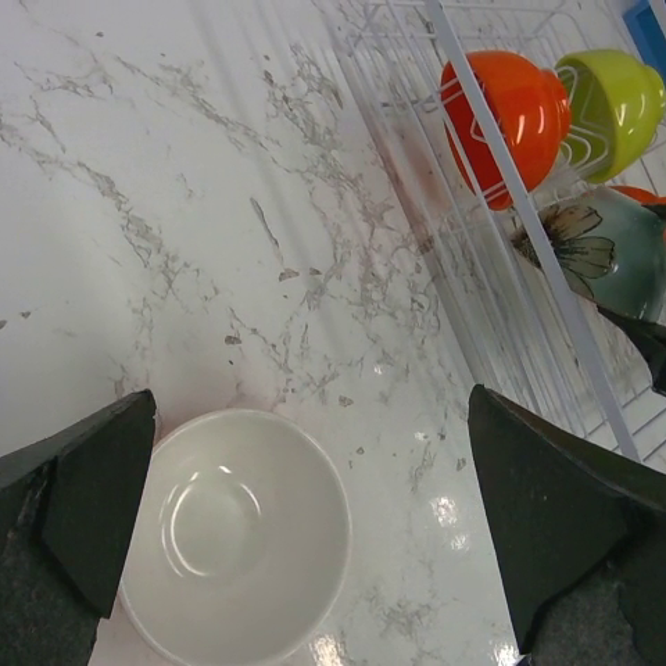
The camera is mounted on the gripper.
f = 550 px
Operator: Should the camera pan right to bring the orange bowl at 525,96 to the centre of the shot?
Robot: yes
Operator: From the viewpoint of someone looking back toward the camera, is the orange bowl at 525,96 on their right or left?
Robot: left
